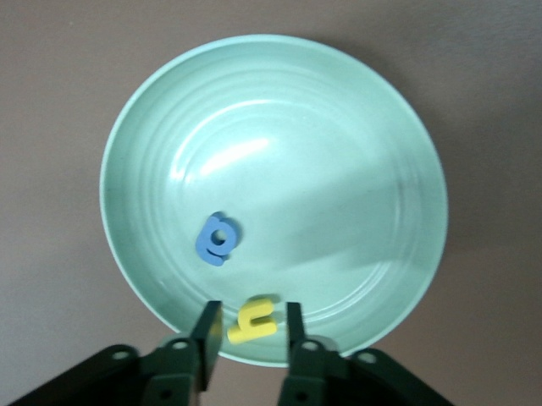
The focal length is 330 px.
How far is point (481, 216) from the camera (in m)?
0.193
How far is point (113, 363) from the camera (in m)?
0.104
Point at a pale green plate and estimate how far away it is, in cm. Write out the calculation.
Location: (170, 111)
Edges: (105, 231), (441, 167)
Size in the image = √((441 - 105)² + (231 - 167)²) = 342 px
Actual size ≈ 19.5 cm
Depth = focal length × actual size / size in the image = 330 × 19.5 / 342 = 18.8 cm
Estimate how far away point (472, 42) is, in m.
0.167
